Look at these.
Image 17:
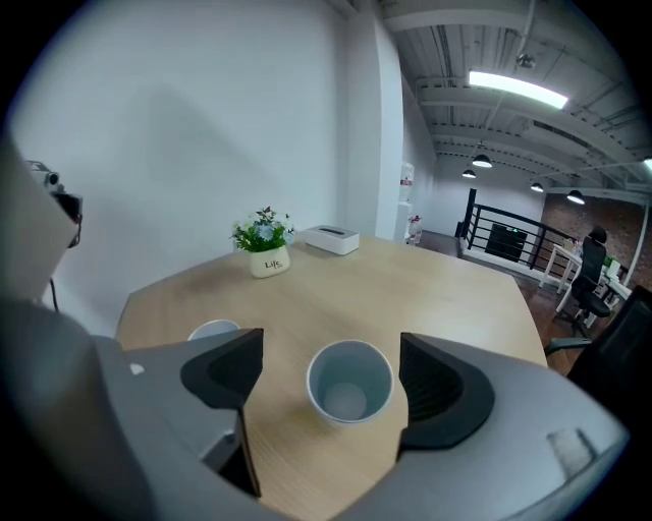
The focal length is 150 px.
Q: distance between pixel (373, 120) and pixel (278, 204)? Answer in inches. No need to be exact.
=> 33 inches
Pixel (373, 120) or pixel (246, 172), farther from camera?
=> pixel (373, 120)
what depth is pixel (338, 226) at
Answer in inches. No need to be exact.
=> 45 inches
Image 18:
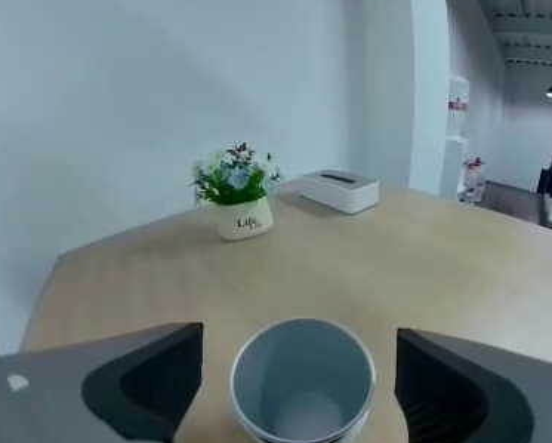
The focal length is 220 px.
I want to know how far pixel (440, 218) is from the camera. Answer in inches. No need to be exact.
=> 18 inches
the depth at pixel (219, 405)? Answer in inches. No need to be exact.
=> 7 inches
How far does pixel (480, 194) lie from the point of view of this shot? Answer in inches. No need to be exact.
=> 86 inches
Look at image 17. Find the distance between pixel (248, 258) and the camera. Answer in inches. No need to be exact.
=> 21 inches
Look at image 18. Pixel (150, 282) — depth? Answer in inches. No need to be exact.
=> 14 inches
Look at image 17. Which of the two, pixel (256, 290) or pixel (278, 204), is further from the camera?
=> pixel (278, 204)
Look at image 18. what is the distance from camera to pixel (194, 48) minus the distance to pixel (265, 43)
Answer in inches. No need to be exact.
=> -4 inches
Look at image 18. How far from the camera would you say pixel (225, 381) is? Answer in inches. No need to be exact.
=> 8 inches
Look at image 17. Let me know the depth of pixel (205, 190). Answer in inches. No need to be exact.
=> 18 inches
